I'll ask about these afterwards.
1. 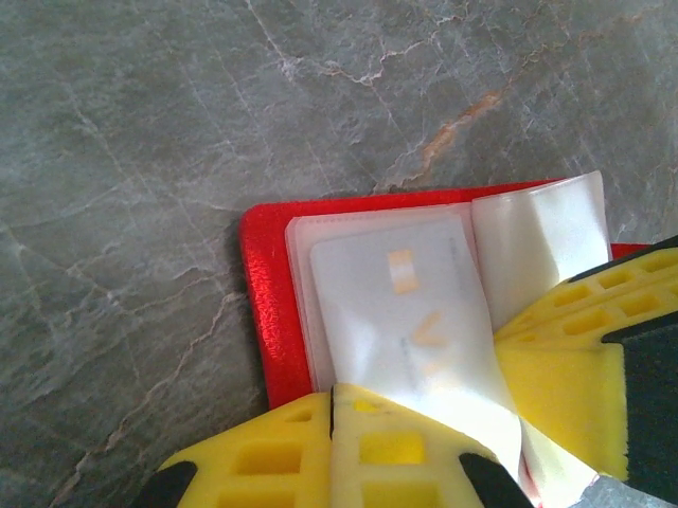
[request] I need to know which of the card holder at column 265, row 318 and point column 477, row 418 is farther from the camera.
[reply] point column 477, row 418
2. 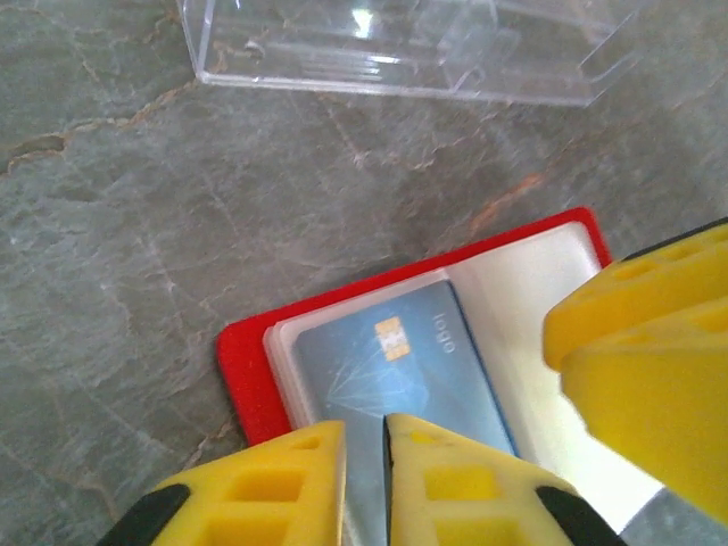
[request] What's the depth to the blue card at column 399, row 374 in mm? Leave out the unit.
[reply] 122
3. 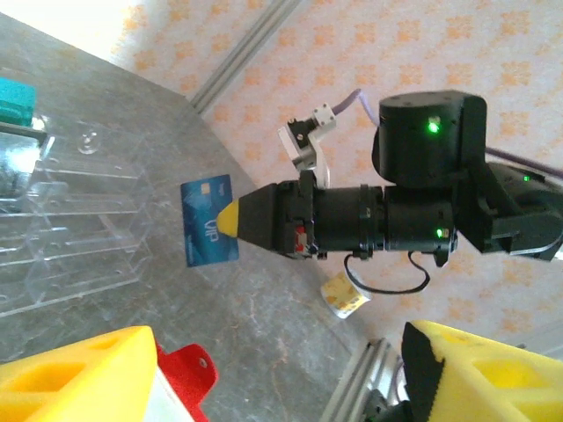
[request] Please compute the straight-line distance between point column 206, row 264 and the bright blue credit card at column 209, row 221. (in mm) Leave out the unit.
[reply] 41
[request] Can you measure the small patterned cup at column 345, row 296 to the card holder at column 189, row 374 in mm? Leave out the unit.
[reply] 394
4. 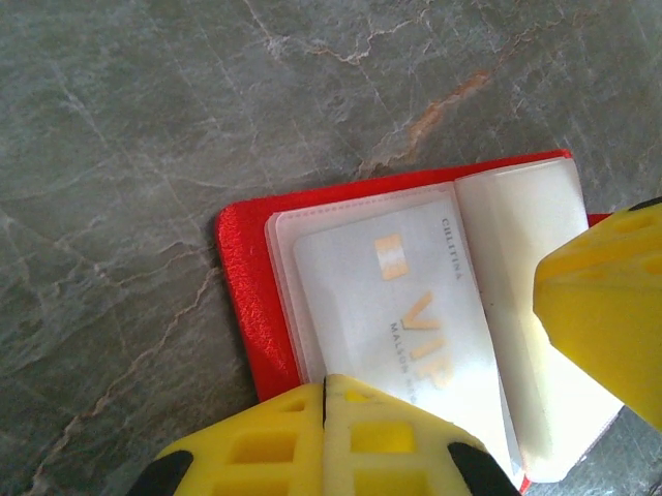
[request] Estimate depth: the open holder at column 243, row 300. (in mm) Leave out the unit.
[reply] 90
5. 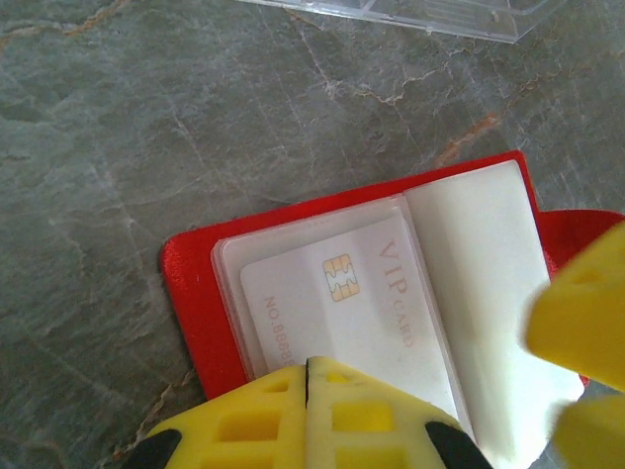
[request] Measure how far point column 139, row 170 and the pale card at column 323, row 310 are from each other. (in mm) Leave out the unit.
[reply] 57
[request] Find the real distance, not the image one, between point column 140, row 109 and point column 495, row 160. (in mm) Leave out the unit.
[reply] 136
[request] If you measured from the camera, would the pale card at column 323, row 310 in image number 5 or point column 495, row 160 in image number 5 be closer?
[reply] pale card at column 323, row 310 in image number 5
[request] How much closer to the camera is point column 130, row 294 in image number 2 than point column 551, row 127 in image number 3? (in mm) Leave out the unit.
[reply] 519
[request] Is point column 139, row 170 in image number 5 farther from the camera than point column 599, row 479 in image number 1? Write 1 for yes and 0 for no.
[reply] 0
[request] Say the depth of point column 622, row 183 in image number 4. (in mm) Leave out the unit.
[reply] 201
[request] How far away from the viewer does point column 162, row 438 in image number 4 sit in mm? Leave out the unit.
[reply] 83
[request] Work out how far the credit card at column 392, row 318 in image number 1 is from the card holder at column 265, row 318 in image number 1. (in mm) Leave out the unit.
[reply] 33
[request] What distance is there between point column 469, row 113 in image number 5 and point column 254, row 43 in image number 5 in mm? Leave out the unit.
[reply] 95
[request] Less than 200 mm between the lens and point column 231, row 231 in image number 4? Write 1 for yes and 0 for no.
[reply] 1
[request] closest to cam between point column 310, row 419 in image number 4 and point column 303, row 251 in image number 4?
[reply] point column 310, row 419 in image number 4
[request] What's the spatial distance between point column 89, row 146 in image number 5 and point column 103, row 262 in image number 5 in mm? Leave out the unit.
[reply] 26
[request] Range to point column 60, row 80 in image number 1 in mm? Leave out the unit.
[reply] 80
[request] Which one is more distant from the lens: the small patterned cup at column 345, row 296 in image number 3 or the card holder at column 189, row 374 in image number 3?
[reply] small patterned cup
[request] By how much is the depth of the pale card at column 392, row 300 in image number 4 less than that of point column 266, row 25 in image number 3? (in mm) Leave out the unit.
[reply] 745
